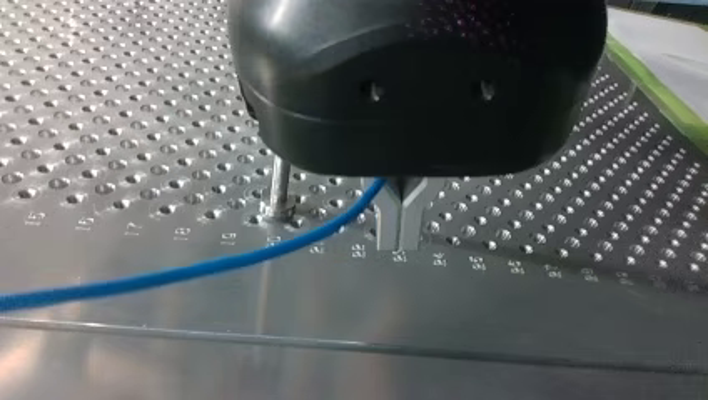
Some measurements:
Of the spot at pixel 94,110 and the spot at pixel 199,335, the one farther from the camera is the spot at pixel 94,110.
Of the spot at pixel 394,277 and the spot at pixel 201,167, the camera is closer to the spot at pixel 394,277.
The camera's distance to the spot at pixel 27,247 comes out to 20.3 cm.
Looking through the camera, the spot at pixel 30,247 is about 20.3 cm away.
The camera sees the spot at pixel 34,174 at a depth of 23.7 cm.
